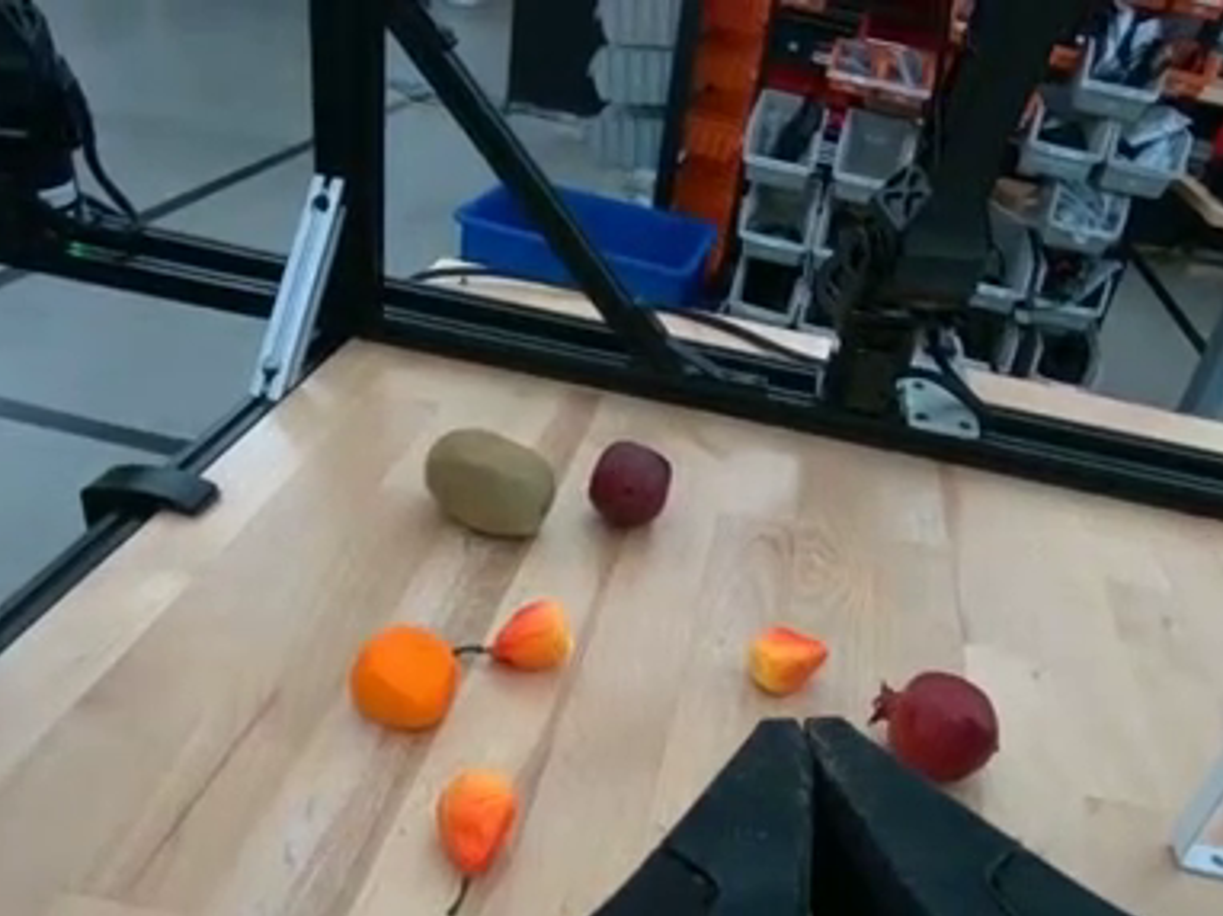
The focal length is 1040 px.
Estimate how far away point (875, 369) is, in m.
0.70
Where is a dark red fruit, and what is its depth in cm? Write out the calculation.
Position in the image: (632, 475)
Opposite edges: (615, 522), (645, 445)
Apparent span = sqrt((645 - 615)**2 + (522 - 445)**2) = 83 px
Real span ~ 4.6 cm
Distance from the camera = focal length * real span / apparent span = 1040 * 4.6 / 83 = 57.6 cm
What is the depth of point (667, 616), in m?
0.53
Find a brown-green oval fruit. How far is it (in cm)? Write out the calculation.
Position in the image: (488, 475)
Opposite edges: (427, 457), (547, 508)
Apparent span = sqrt((547 - 427)**2 + (508 - 457)**2) = 130 px
Real span ~ 6.9 cm
Distance from the camera = focal length * real span / apparent span = 1040 * 6.9 / 130 = 55.2 cm
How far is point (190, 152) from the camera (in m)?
3.18
